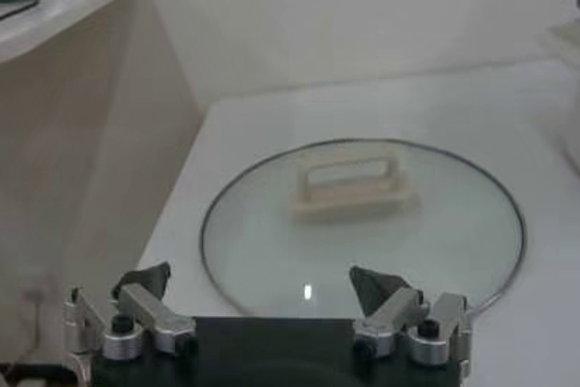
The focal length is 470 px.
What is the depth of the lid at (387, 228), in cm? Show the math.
Physical span ≈ 27.7 cm
Edges: (202, 228), (524, 228)
Apparent span = 524 − 202 = 322 px
Depth = focal length × physical span ÷ apparent span = 470 × 27.7 ÷ 322 = 40.4 cm
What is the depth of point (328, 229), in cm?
41.6
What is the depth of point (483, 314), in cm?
31.7
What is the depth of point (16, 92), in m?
0.78
